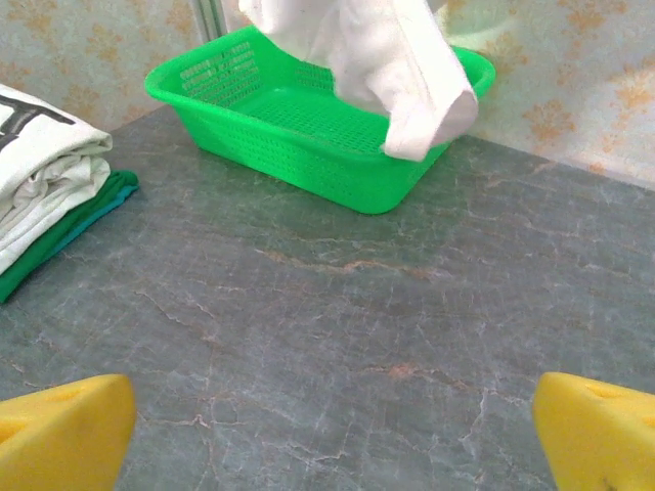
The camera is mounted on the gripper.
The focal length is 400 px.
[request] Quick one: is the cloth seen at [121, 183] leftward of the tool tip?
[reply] Yes
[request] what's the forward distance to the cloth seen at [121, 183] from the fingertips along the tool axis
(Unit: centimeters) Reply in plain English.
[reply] About 37.3 centimeters, forward only.
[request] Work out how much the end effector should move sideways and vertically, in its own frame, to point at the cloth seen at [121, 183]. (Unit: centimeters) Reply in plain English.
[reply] You'd move 24.3 centimeters to the left and 6.7 centimeters down.
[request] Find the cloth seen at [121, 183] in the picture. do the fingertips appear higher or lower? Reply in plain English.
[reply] The fingertips are lower in the picture.
